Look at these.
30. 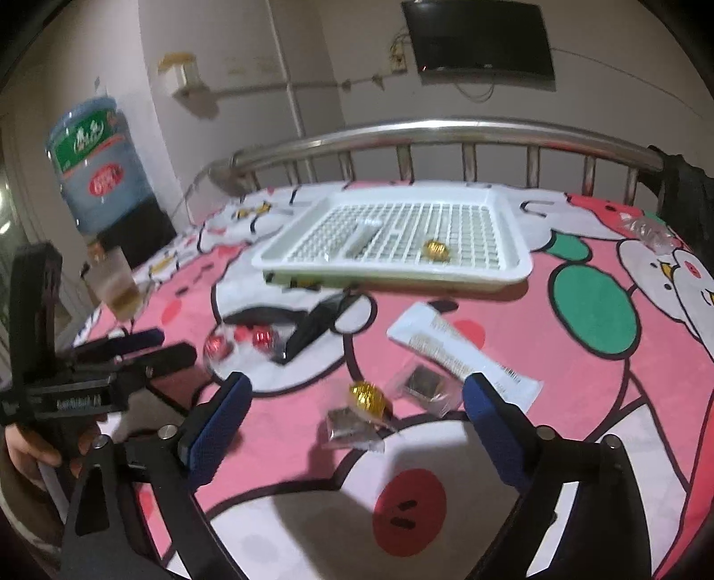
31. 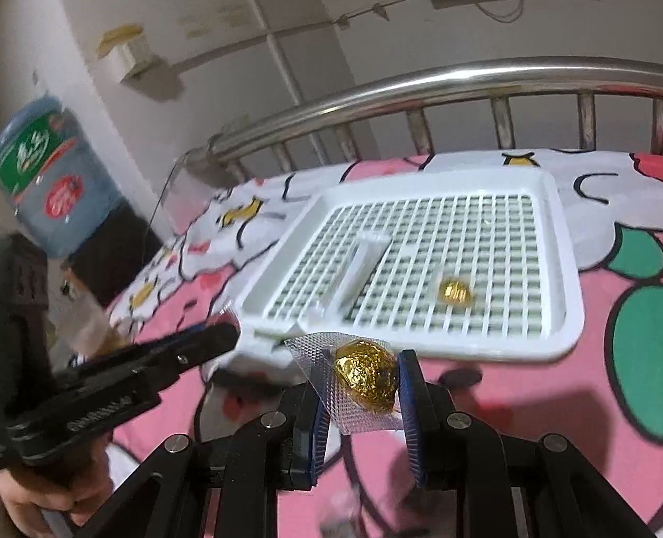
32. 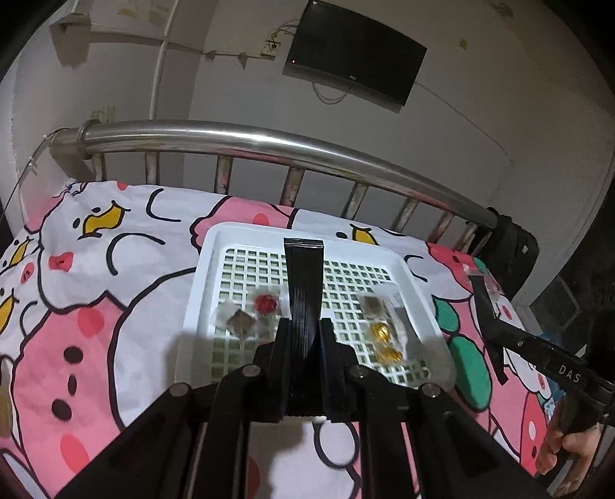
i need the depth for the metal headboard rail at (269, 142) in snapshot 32 360 mm
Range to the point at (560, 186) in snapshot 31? 310 mm
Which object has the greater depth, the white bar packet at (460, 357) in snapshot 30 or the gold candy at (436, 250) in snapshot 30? The gold candy
